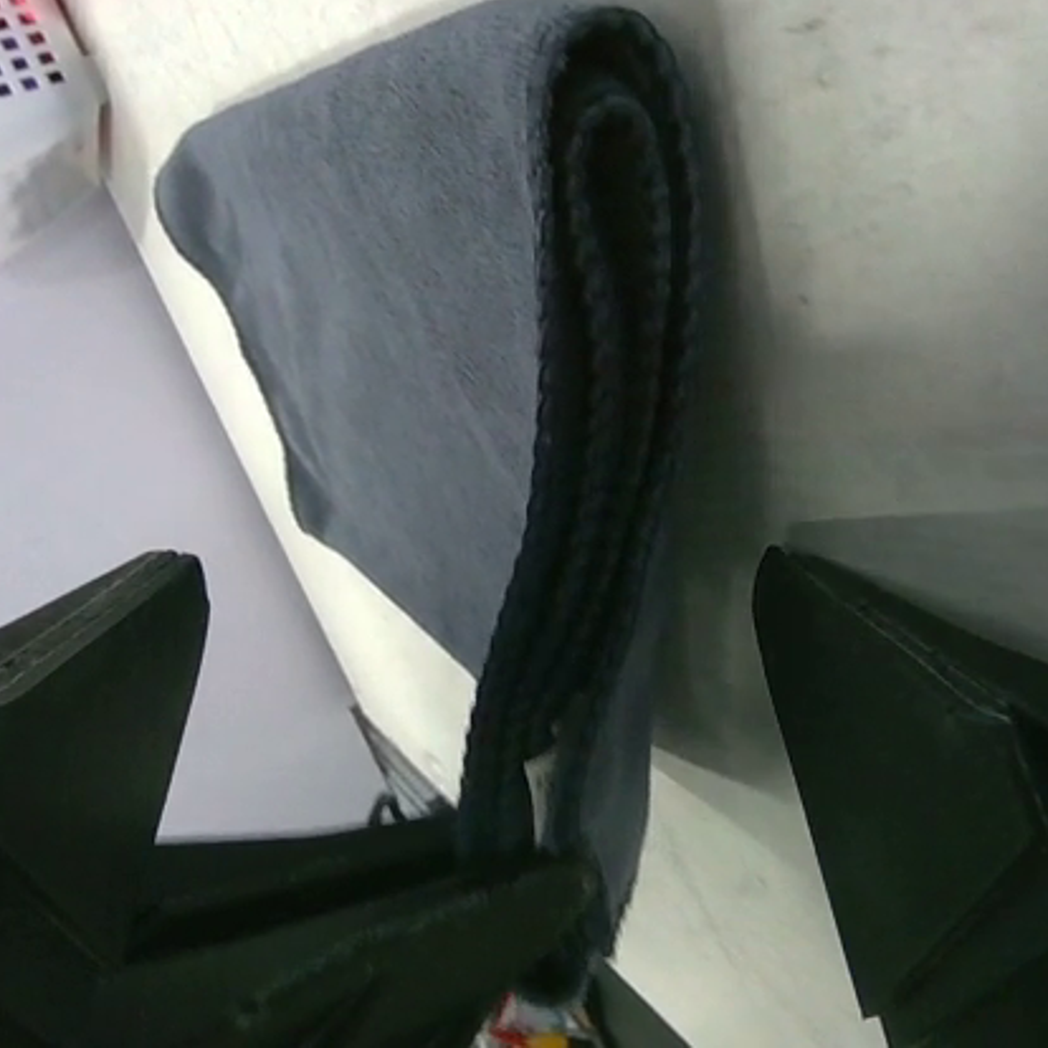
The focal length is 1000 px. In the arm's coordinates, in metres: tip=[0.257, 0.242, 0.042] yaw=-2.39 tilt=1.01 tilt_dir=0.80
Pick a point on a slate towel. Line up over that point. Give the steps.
Slate towel: at (444, 231)
Going straight down, the gripper lands at: (682, 446)
Error right in the image: about -0.052 m
Error up in the image: about 0.013 m
Image right, in the arm's axes = (cos(yaw), sin(yaw)) = (cos(-2.39), sin(-2.39)) = (-0.731, -0.683)
Image up, in the arm's axes = (-sin(yaw), cos(yaw)) = (0.683, -0.731)
Move = error right * image right + error up * image up = -0.052 * (-0.731, -0.683) + 0.013 * (0.683, -0.731) = (0.047, 0.026) m
Goal = tip + move = (0.257, 0.242) + (0.047, 0.026) = (0.304, 0.268) m
Distance to move = sqrt(0.047^2 + 0.026^2) = 0.054 m
Lined up to begin with (within 0.02 m)? 0.054 >= 0.02, so no
